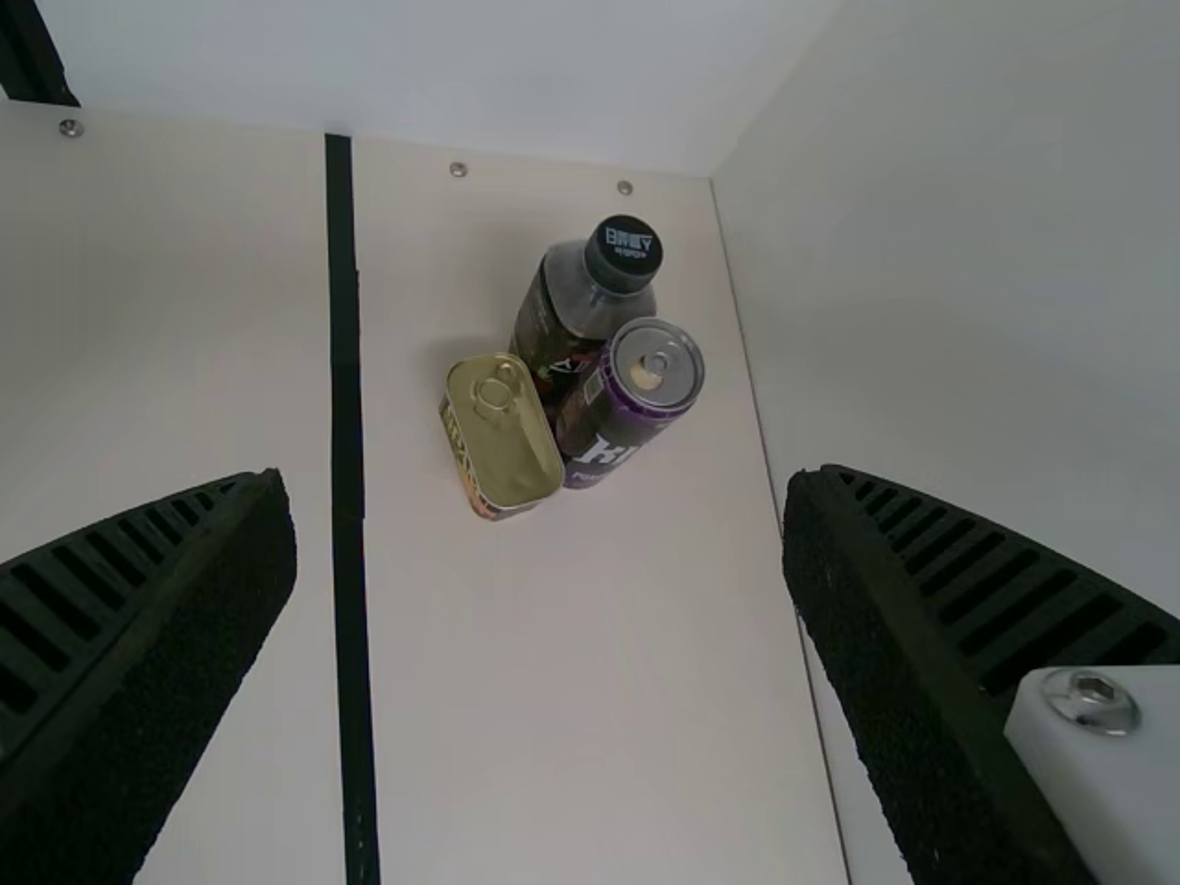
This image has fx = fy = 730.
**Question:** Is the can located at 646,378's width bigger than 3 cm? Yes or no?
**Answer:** Yes.

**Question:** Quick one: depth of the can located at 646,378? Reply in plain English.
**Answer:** Depth: 38.2 cm.

